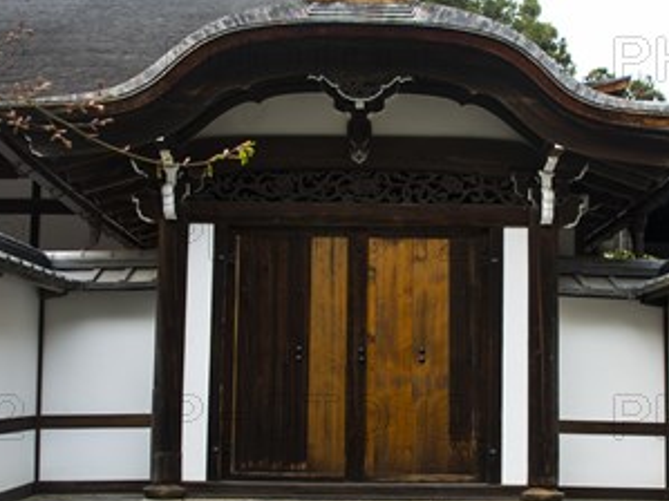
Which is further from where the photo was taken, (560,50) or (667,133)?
(560,50)

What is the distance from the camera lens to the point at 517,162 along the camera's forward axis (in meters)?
8.51

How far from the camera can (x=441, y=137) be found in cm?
859

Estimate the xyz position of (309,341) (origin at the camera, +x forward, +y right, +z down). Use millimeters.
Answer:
(8619, -203, 757)

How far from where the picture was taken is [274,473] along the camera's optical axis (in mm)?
8519

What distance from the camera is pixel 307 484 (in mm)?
8416

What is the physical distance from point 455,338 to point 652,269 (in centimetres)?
207

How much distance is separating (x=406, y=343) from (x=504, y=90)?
2.22 metres

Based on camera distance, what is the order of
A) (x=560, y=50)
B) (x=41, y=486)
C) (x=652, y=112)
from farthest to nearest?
1. (x=560, y=50)
2. (x=41, y=486)
3. (x=652, y=112)

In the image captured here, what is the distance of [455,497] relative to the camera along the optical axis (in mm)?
8336

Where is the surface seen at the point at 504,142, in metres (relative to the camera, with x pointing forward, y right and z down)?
(8.54, 1.41, -0.90)

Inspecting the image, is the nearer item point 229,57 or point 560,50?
point 229,57

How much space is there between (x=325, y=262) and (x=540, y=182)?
1897mm

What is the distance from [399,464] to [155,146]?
3.26 metres

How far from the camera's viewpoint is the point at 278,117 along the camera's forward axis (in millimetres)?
8689

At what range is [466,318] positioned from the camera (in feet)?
28.2

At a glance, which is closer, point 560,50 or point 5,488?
point 5,488

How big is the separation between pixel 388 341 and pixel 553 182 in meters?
1.89

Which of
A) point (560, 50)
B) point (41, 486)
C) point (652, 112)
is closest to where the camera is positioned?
point (652, 112)

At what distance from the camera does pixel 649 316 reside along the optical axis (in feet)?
29.8

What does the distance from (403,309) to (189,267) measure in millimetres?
1816

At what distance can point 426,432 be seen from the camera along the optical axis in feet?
27.9

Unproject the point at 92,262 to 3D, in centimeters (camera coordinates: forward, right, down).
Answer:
(933, -215, 11)
